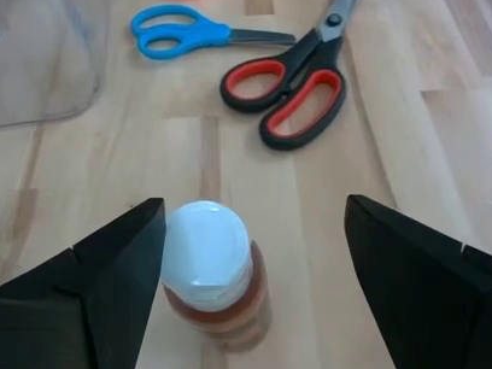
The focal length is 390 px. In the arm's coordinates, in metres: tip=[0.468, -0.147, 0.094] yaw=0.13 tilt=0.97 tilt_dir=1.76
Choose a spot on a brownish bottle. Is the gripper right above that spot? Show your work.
Brownish bottle: at (211, 269)
Spot straight below the gripper: (268, 309)
Offset right in the picture ≈ -0.016 m
Offset up in the picture ≈ -0.012 m (measured parallel to the ground, though from here the point appears above the landing spot)
Picture right, in the arm's axes = (cos(yaw), sin(yaw)) = (cos(0.13), sin(0.13)) = (0.992, 0.130)
Picture up, in the arm's axes = (-sin(yaw), cos(yaw)) = (-0.130, 0.992)
Move = offset right × picture right + offset up × picture up = -0.016 × (0.992, 0.130) + (-0.012) × (-0.130, 0.992) = (-0.014, -0.014) m
New position = tip + move = (0.468, -0.147) + (-0.014, -0.014) = (0.454, -0.161) m
Length of the move = √((-0.014)² + (-0.014)²) = 0.01980 m
Lined up (within 0.02 m)? 0.01980 < 0.02, so yes
